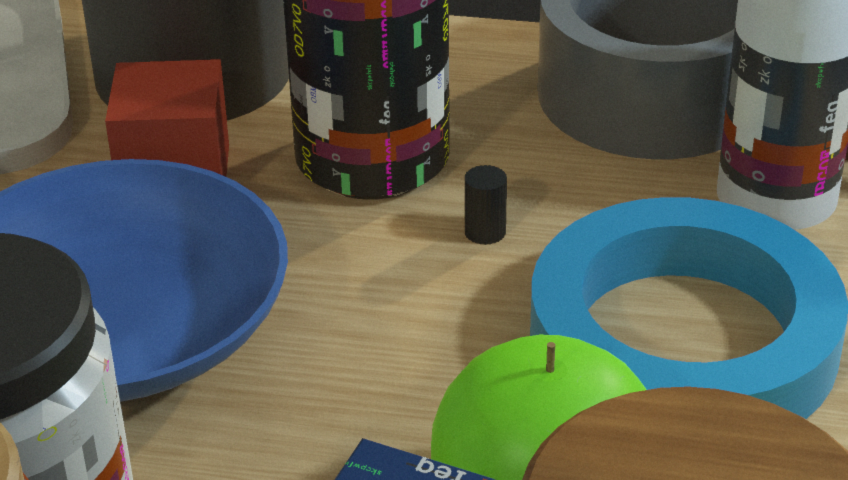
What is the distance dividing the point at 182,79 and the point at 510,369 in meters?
0.237

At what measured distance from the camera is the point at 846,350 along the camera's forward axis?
0.621 m

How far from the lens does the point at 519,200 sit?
69.5cm

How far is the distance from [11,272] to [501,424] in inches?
5.85

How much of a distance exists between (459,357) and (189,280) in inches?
4.33

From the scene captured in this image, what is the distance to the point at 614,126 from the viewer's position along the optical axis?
0.711m

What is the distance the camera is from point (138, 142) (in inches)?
26.57

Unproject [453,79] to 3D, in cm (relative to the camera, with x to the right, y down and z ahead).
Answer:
(1.3, -7.2, 76.7)

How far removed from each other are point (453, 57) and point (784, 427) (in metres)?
0.418

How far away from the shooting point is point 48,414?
443 millimetres

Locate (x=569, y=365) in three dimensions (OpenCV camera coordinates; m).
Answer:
(0.044, 0.038, 0.518)

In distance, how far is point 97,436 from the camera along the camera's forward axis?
46.1cm

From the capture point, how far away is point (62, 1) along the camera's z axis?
0.826 m

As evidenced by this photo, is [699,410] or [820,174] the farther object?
[820,174]

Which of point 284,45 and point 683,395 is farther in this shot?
point 284,45

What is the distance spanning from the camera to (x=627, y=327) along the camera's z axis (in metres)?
0.632

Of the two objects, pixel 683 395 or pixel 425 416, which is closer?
pixel 683 395
